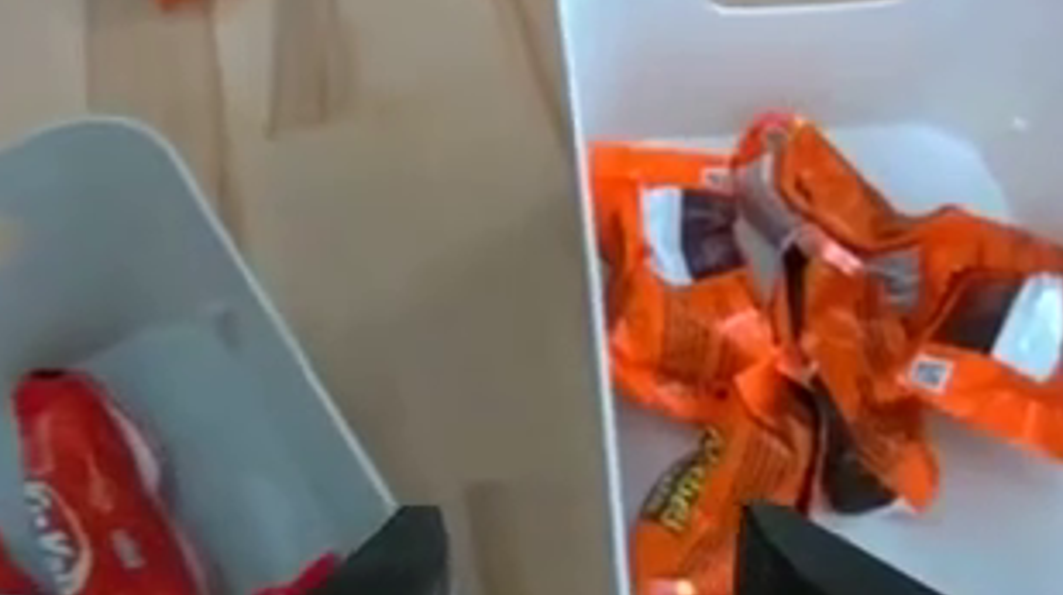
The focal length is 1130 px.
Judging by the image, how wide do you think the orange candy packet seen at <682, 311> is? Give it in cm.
I'd say 3.7 centimeters.
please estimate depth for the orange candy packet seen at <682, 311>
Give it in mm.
About 279 millimeters.
